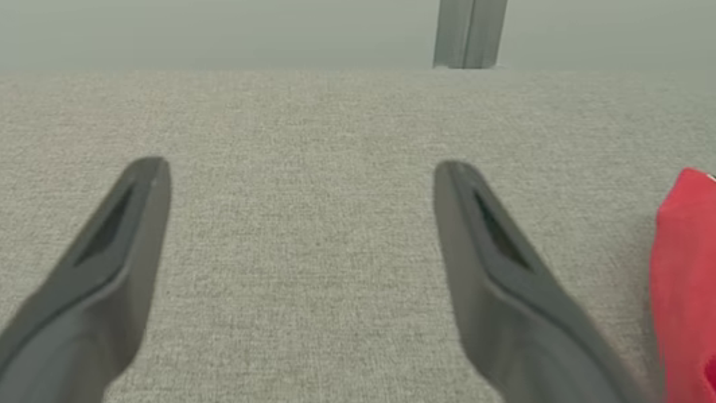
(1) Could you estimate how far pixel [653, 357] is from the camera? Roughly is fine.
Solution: From the lens, pixel [653, 357] is about 26cm away.
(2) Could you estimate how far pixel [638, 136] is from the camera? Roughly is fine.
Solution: From the lens, pixel [638, 136] is about 40cm away.
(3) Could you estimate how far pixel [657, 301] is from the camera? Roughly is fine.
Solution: From the lens, pixel [657, 301] is about 25cm away.
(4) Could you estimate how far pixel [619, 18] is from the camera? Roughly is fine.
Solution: From the lens, pixel [619, 18] is about 79cm away.
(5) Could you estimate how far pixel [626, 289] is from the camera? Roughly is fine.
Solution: From the lens, pixel [626, 289] is about 29cm away.
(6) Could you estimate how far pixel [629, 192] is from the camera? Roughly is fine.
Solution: From the lens, pixel [629, 192] is about 35cm away.
